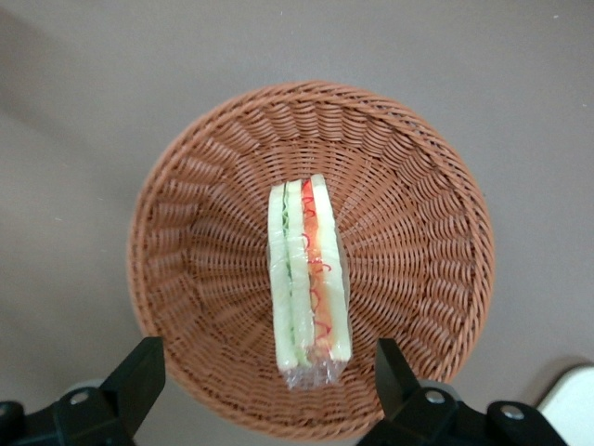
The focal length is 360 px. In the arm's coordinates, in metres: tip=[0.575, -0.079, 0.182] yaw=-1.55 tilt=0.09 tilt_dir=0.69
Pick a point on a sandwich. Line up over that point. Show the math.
Sandwich: pixel (308, 280)
Spot straight below the gripper: (286, 298)
Gap right in the image: about 0.014 m
Gap up in the image: about 0.012 m
Image right, in the arm's axes = (cos(yaw), sin(yaw)) = (cos(-1.55), sin(-1.55)) = (0.021, -1.000)
Image up, in the arm's axes = (-sin(yaw), cos(yaw)) = (1.000, 0.021)
Move = gap right * image right + gap up * image up = 0.014 * (0.021, -1.000) + 0.012 * (1.000, 0.021) = (0.012, -0.014) m
Goal = tip + move = (0.575, -0.079) + (0.012, -0.014) = (0.587, -0.093) m
Distance to move = sqrt(0.012^2 + (-0.014)^2) = 0.018 m
Lined up to begin with (within 0.02 m)? 0.018 < 0.02, so yes
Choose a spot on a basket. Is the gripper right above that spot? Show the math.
Basket: pixel (418, 205)
Spot straight below the gripper: (286, 298)
Gap right in the image: about 0.109 m
Gap up in the image: about 0.056 m
Image right, in the arm's axes = (cos(yaw), sin(yaw)) = (cos(-1.55), sin(-1.55)) = (0.021, -1.000)
Image up, in the arm's axes = (-sin(yaw), cos(yaw)) = (1.000, 0.021)
Move = gap right * image right + gap up * image up = 0.109 * (0.021, -1.000) + 0.056 * (1.000, 0.021) = (0.058, -0.108) m
Goal = tip + move = (0.575, -0.079) + (0.058, -0.108) = (0.633, -0.187) m
Distance to move = sqrt(0.058^2 + (-0.108)^2) = 0.123 m
Lined up (within 0.02 m)? 0.123 >= 0.02, so no
